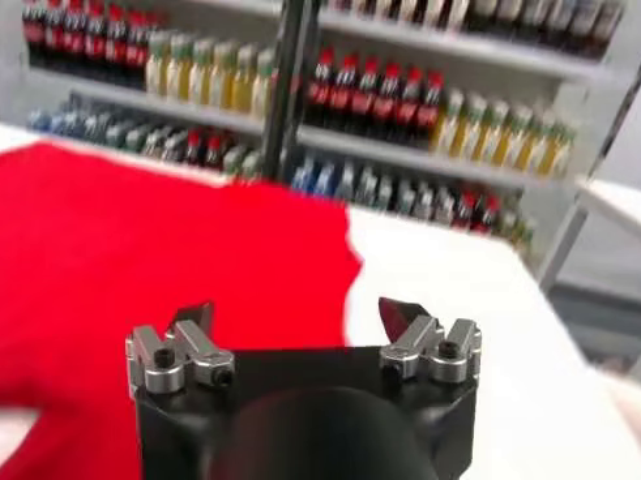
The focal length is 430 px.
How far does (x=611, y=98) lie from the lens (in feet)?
4.229

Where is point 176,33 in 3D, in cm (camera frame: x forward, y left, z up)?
(133.5, 44.9, 64.4)

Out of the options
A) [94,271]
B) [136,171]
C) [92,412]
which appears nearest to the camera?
[92,412]

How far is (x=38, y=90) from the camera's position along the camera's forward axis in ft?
4.992

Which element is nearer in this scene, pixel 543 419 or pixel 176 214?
pixel 543 419

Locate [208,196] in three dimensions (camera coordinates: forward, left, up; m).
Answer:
(0.474, 0.124, 0.048)

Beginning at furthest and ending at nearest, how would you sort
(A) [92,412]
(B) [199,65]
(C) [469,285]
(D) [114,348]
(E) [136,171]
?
(B) [199,65]
(E) [136,171]
(C) [469,285]
(D) [114,348]
(A) [92,412]

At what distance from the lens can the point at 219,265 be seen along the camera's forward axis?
1.246 ft

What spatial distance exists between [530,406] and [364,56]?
1.260 meters

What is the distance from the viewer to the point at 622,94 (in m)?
1.273

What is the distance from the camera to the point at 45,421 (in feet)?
0.768

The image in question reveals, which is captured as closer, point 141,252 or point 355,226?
point 141,252

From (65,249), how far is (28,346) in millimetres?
113

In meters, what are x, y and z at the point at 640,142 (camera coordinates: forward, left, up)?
(1.935, -1.404, 0.427)

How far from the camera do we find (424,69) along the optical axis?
1361mm

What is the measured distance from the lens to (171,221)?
0.423 metres

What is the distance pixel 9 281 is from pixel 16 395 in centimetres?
11.5

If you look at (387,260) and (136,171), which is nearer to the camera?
(387,260)

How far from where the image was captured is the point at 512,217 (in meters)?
1.268

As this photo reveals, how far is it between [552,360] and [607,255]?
1.918 metres

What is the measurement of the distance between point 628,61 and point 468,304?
1.268 metres

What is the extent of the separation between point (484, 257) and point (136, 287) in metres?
0.337

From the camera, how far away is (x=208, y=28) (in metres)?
1.372
